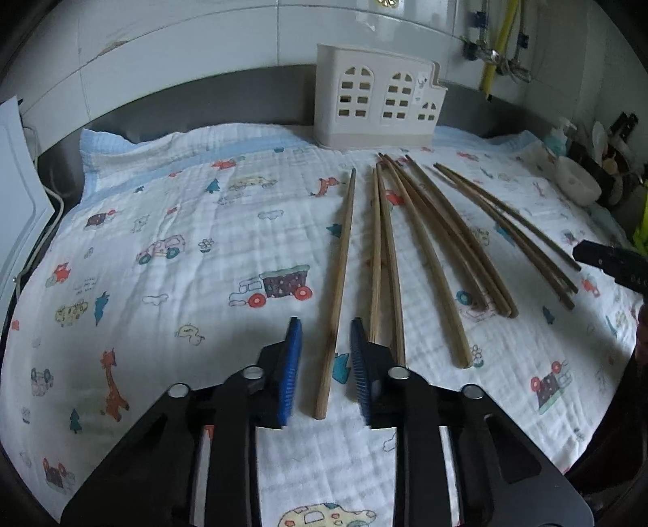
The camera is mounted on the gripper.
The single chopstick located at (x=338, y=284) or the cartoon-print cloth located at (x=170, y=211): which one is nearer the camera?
single chopstick
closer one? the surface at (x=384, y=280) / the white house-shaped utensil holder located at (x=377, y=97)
surface at (x=384, y=280)
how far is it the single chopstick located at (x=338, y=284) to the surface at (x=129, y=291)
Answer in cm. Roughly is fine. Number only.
16
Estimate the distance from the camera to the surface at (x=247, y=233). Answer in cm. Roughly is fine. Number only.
19
